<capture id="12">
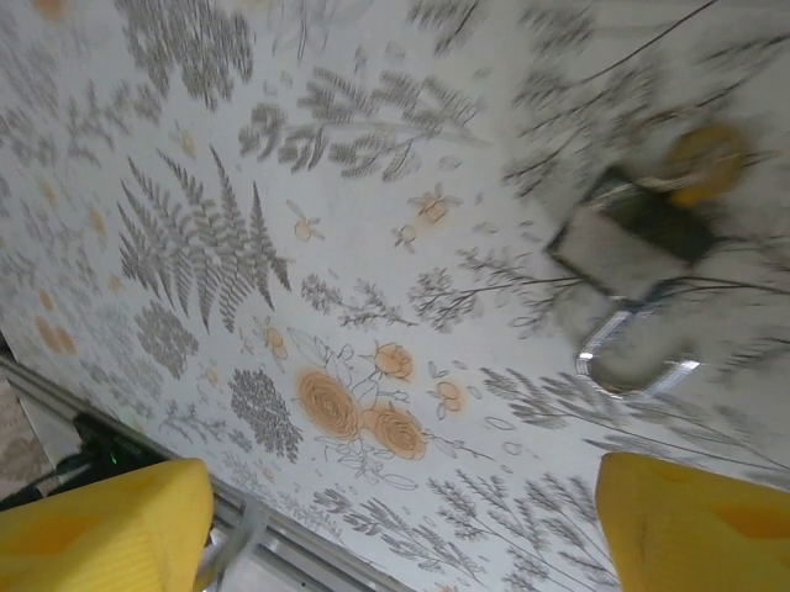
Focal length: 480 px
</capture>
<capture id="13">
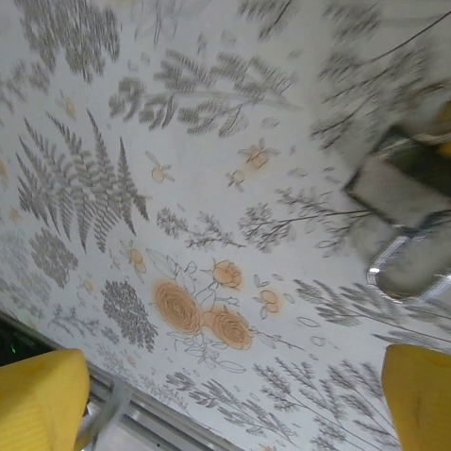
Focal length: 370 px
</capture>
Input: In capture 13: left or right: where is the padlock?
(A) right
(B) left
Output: A
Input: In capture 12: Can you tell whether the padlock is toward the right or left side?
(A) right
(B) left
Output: A
